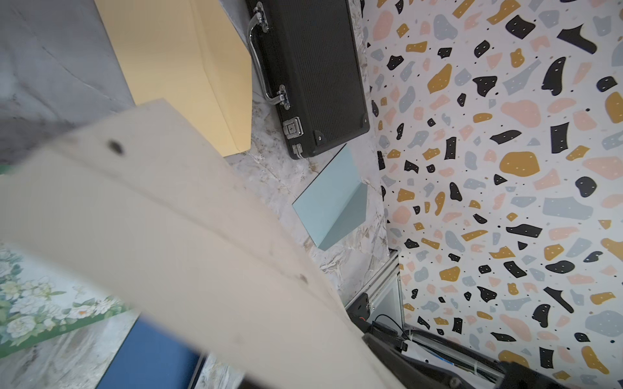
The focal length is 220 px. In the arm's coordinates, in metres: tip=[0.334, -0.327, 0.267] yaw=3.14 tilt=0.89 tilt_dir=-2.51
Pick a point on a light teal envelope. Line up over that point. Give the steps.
Light teal envelope: pixel (333, 198)
Spot straight below the gripper: (166, 247)
Gap right in the picture ≈ 0.321 m
Gap up in the picture ≈ 0.061 m
Picture right, in the arm's axes = (cos(yaw), sin(yaw)) = (cos(3.14), sin(3.14)) = (-1.000, 0.002)
Picture up, in the arm's axes = (-sin(yaw), cos(yaw)) = (-0.002, -1.000)
Move = gap right × picture right + gap up × picture up = 0.321 × (-1.000, 0.002) + 0.061 × (-0.002, -1.000) = (-0.321, -0.060) m
New position = tip + move = (0.334, -0.327) + (-0.321, -0.060) = (0.013, -0.387) m
Length of the move = √((-0.321)² + (-0.060)²) = 0.327 m
Lined up before the move (within 0.02 m)? 0.327 ≥ 0.02, so no
